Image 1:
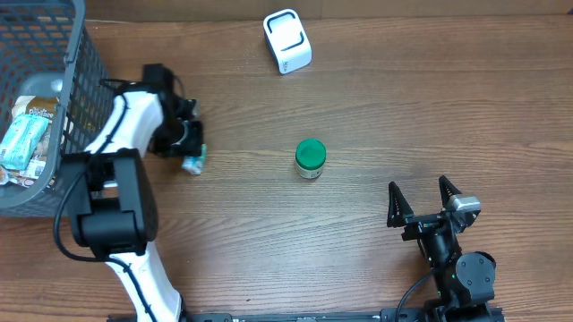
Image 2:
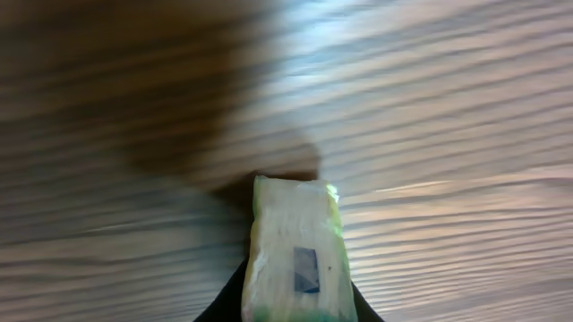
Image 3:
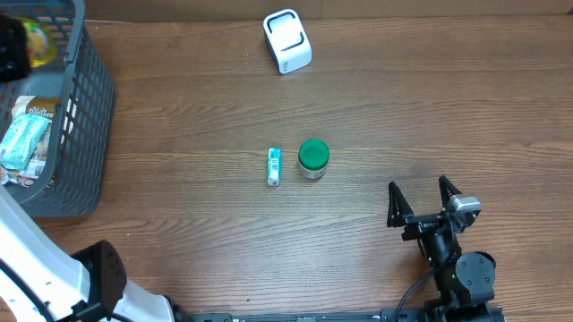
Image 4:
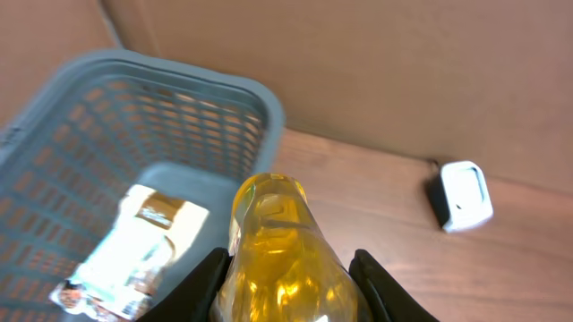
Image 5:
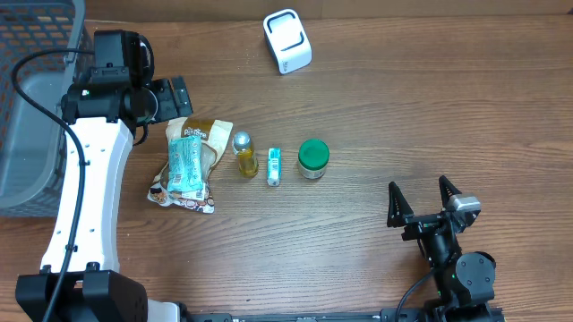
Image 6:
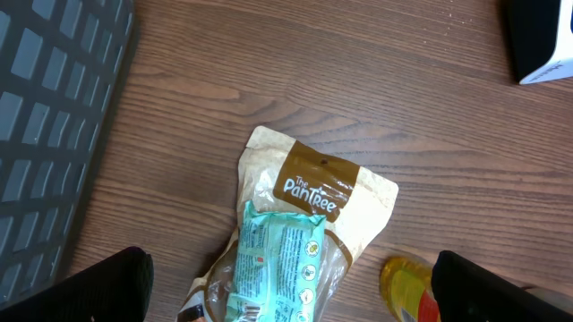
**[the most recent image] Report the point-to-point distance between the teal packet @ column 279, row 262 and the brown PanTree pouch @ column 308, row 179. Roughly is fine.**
8 cm

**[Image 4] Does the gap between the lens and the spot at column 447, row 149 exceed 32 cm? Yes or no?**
Yes

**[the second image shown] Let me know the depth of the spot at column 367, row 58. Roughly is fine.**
9 cm

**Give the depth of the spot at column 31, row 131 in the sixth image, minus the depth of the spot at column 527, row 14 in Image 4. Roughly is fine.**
-22 cm

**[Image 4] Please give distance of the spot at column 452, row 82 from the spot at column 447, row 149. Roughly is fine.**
20 cm

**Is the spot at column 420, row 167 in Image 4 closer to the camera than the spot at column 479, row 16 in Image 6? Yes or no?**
No

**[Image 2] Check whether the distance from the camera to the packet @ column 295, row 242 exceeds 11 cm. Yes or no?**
No

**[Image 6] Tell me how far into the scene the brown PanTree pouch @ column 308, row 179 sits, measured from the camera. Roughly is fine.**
27 cm

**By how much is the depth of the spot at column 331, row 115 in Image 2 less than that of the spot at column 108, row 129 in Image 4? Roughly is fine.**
36 cm

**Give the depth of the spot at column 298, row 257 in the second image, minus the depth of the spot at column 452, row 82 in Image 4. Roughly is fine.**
-44 cm

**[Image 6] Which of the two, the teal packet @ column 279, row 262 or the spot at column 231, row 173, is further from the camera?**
The spot at column 231, row 173

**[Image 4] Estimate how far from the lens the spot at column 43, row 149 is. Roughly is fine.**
36 cm

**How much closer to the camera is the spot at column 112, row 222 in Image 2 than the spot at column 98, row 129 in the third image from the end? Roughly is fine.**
34 cm

